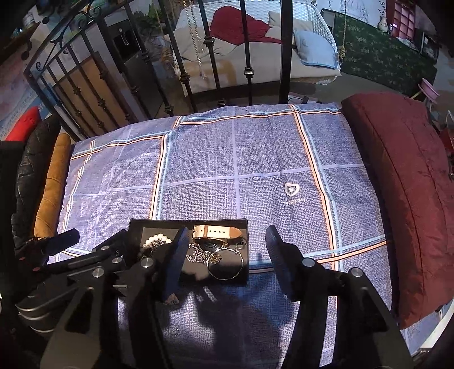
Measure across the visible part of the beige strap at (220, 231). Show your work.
Real size: about 6.5 cm
Edge pixels: (193, 231), (241, 231)
Size in the image = 241 - 193 = 48 px
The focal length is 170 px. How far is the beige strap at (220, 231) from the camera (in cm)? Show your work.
Depth = focal length * real size / size in the image = 170 * 6.5 / 48 = 23.0 cm
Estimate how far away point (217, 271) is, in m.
0.245
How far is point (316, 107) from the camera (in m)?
0.372
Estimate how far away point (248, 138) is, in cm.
36.2
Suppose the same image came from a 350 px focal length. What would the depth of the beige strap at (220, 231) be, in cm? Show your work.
Depth = focal length * real size / size in the image = 350 * 6.5 / 48 = 47.4 cm
